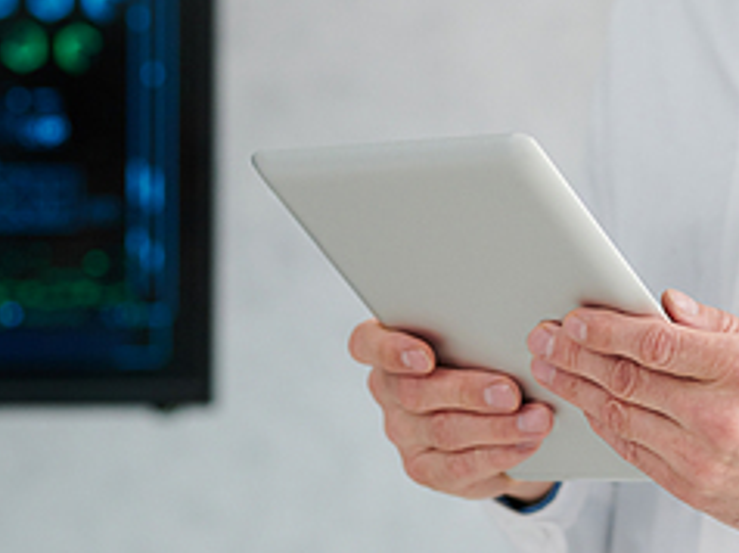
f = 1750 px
How long is the digital tablet at column 467, row 259 in actual size? A rough figure will do.
21 centimeters

At what distance from the camera does the digital tablet at column 467, row 259 appear? A rough figure will do.
75 centimeters

